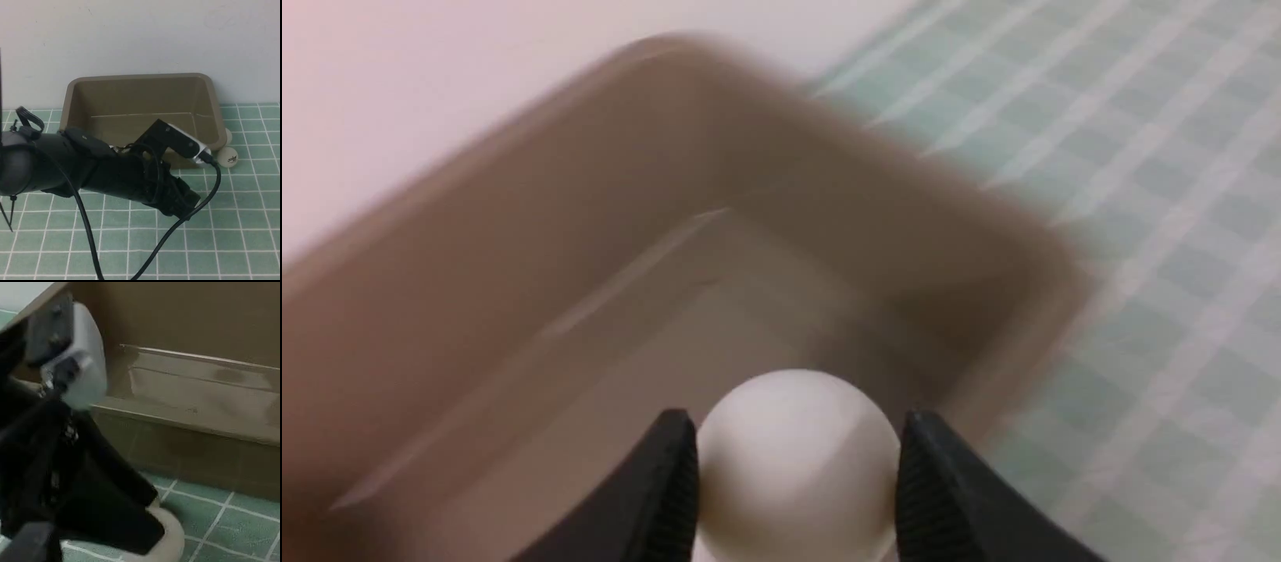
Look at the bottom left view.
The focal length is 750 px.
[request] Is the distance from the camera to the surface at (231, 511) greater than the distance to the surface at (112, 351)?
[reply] Nope.
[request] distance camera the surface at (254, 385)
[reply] Around 26.6 inches.
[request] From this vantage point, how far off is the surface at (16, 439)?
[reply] Around 15.3 inches.
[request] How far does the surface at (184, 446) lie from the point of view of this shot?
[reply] Around 21.5 inches.
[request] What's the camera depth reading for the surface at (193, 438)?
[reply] Around 20.9 inches.
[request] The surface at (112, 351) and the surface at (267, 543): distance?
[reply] Around 12.0 inches.
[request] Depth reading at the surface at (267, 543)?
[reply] Around 20.8 inches.
